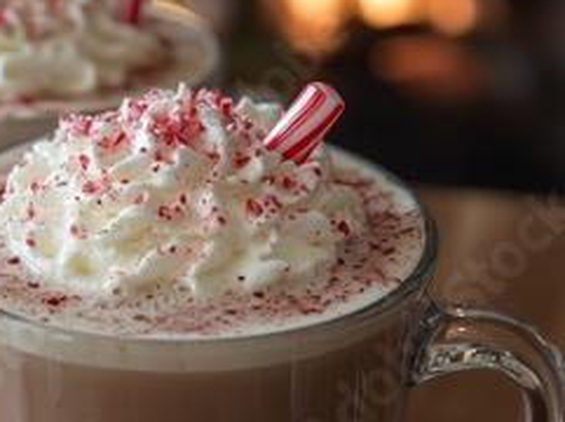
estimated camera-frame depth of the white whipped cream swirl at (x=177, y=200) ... 0.444 meters
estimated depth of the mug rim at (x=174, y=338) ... 0.419 meters
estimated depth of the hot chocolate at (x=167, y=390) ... 0.422 meters
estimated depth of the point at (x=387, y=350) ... 0.441 meters
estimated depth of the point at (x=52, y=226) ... 0.448 meters
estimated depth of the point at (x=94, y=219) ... 0.443 meters
